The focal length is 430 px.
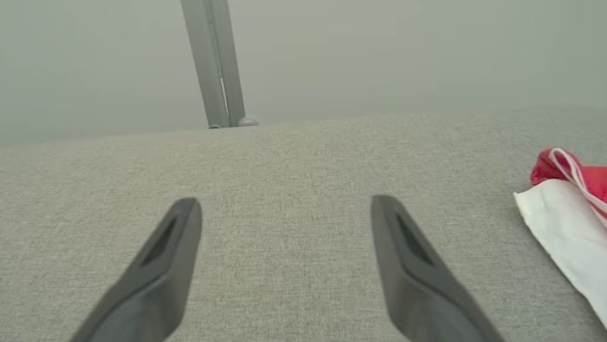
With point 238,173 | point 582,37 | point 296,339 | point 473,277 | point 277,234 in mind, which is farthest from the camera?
point 582,37

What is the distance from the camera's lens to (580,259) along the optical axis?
24.7 cm

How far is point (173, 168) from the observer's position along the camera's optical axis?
378 millimetres

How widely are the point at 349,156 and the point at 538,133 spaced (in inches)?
7.02

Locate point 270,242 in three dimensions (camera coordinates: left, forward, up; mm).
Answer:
(22, 282, -47)

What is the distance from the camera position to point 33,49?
713 millimetres

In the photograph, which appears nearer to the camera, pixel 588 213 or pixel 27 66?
pixel 588 213

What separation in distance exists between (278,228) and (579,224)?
7.16 inches

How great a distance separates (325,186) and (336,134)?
10.5cm

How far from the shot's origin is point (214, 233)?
29.1 centimetres

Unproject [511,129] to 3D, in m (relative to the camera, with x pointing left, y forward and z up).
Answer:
(-0.194, 0.417, 0.039)

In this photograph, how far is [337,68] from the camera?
2.438 ft

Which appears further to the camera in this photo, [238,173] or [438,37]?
[438,37]

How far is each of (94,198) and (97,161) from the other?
3.06 inches

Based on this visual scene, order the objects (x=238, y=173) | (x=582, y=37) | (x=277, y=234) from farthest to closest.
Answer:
(x=582, y=37) → (x=238, y=173) → (x=277, y=234)

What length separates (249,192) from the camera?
334 mm

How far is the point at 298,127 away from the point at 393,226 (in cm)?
36.8

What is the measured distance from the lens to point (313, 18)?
70.0 centimetres

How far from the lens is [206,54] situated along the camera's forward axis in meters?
0.724

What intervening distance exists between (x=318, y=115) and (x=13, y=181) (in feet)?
1.699

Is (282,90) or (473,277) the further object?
(282,90)

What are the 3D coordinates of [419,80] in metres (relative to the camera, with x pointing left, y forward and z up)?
(-0.197, 0.752, 0.156)

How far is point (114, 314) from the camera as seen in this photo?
0.233ft
